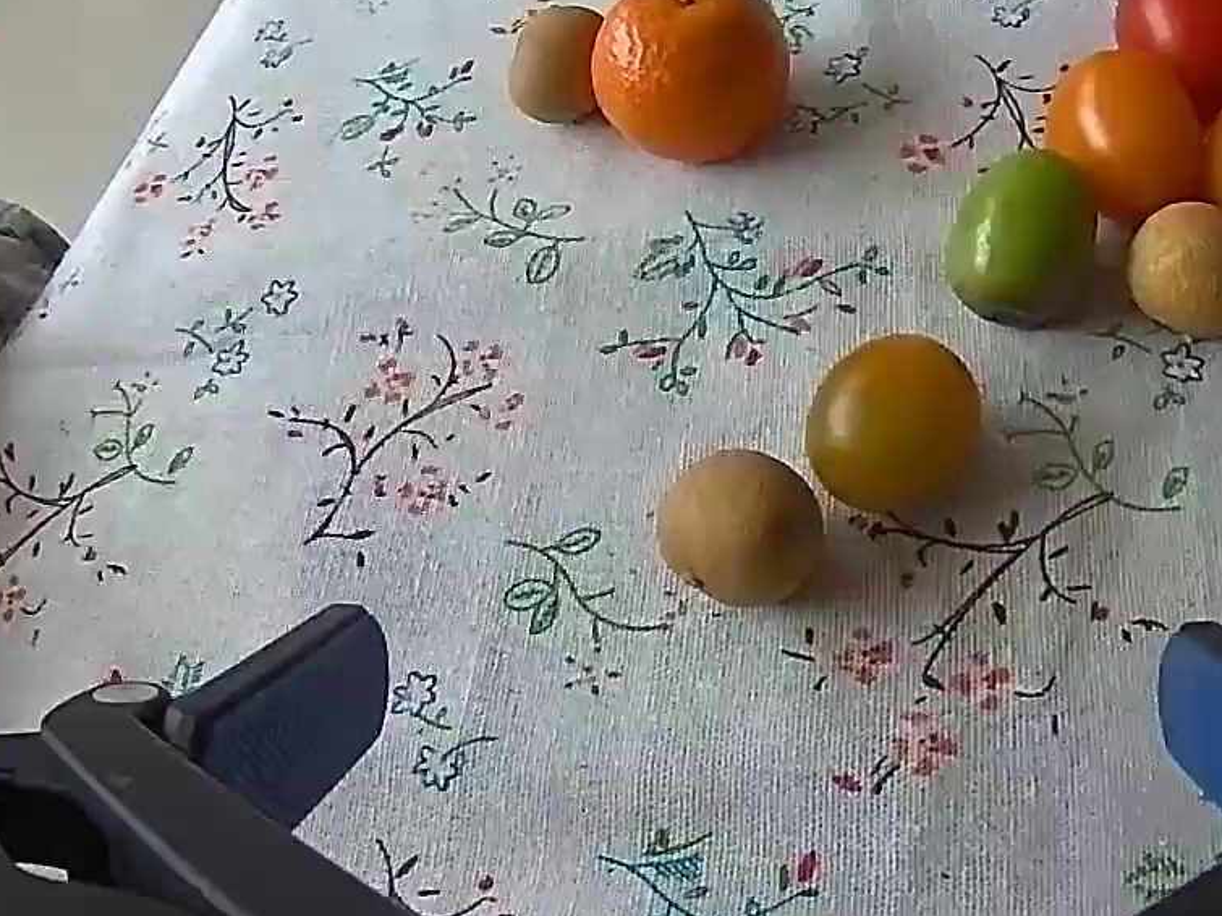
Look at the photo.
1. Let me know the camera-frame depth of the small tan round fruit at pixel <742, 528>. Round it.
7in
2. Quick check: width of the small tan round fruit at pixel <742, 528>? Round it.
1in
